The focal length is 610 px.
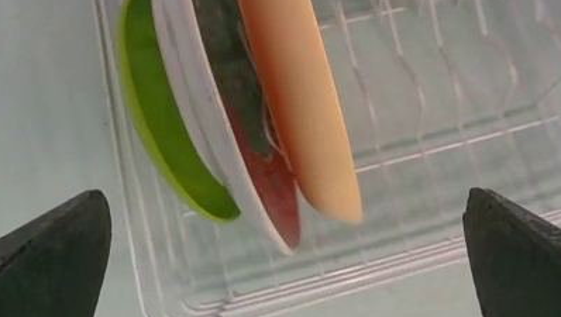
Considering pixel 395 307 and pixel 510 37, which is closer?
pixel 395 307

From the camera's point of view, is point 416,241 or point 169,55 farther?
point 416,241

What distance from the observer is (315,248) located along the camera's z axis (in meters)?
0.420

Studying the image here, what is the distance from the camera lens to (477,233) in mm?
139

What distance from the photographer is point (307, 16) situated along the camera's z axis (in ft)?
0.812

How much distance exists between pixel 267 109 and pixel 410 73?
205 mm

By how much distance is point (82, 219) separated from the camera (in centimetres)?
13.2

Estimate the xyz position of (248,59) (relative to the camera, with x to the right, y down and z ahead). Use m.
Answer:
(-0.014, -0.045, 0.273)

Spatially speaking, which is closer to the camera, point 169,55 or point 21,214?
point 169,55

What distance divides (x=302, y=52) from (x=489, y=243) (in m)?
0.139

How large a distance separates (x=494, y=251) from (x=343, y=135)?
0.136 metres

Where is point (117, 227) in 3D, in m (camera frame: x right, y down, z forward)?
(-0.112, 0.048, 0.424)

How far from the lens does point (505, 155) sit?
0.438 meters

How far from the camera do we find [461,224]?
42.6cm

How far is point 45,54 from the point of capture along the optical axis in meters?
0.458

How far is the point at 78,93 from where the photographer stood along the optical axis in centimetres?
45.0

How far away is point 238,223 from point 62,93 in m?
0.164
